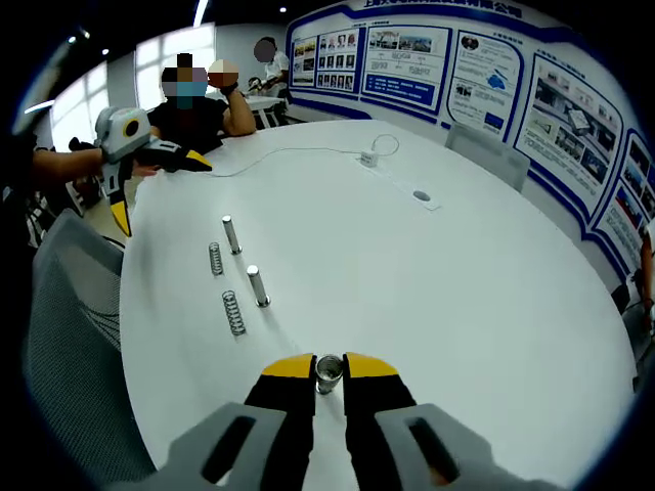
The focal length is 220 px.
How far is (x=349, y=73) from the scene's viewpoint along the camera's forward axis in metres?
2.226

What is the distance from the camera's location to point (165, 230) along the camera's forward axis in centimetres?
30.8

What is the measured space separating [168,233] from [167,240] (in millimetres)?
21

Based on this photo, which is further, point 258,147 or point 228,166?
point 258,147

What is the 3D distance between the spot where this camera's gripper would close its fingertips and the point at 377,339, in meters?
0.101

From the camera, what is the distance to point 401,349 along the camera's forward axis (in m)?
0.203

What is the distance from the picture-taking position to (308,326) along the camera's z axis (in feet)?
0.713

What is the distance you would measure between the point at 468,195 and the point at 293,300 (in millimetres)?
511

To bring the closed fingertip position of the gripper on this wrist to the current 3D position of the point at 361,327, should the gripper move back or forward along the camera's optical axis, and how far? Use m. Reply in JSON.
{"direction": "forward", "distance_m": 0.094}

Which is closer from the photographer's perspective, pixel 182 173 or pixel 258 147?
pixel 182 173

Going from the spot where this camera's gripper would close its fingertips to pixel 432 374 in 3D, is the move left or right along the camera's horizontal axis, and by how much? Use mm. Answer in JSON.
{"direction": "right", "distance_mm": 101}

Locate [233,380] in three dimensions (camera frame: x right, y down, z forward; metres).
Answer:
(-0.094, 0.123, 0.167)

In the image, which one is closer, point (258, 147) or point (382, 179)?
point (382, 179)

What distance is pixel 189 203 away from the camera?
0.367 meters

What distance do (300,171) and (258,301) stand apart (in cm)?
34.2

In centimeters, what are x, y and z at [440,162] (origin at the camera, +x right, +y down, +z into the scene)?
(38.0, -31.6, 63.3)

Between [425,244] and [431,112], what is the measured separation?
2.181 metres

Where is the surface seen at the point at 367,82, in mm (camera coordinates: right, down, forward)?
(474, -2195, 2107)

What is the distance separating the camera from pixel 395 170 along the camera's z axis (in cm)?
51.6

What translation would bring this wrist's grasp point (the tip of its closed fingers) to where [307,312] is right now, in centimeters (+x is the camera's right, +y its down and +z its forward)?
(-3.0, 0.3, 10.4)

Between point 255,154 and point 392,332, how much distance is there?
22.19 inches

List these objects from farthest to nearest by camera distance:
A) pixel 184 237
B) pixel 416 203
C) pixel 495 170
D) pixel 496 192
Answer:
1. pixel 495 170
2. pixel 496 192
3. pixel 416 203
4. pixel 184 237

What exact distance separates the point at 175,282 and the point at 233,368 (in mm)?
149

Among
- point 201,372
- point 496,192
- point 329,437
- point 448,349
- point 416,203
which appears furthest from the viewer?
point 496,192

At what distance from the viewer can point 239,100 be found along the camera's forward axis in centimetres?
59.5

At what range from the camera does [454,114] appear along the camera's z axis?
1.495m

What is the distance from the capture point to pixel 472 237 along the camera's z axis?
34.6cm
